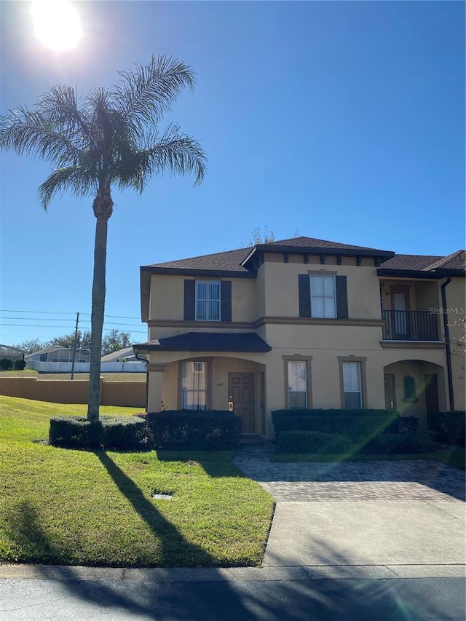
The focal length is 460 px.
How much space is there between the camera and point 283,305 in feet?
54.8

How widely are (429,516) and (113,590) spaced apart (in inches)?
222

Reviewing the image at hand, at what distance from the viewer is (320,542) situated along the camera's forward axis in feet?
20.9

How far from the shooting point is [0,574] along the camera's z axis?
4887mm

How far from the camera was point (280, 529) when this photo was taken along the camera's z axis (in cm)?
679

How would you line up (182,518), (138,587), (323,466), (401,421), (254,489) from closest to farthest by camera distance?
(138,587)
(182,518)
(254,489)
(323,466)
(401,421)

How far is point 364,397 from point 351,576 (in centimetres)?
1190

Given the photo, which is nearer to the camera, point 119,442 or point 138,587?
point 138,587

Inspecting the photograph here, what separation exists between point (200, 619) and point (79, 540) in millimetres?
2143

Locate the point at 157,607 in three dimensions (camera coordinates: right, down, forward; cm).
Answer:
(-73, 289, 444)

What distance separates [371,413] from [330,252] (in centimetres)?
593

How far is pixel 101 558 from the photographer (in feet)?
17.4

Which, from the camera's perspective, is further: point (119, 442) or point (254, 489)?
point (119, 442)

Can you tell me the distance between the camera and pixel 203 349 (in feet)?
51.5

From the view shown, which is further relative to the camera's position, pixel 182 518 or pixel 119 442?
pixel 119 442

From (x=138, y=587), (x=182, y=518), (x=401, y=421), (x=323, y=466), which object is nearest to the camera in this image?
(x=138, y=587)

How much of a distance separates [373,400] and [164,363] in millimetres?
7706

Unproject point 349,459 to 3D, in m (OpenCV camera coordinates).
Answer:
(3.20, 4.09, 12.59)

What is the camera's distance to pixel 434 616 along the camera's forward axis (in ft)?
14.9

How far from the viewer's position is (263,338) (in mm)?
16750

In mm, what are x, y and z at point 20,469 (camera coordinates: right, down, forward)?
(-3956, 2962, 8484)

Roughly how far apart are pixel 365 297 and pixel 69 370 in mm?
46342

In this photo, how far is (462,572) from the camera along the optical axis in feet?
18.6
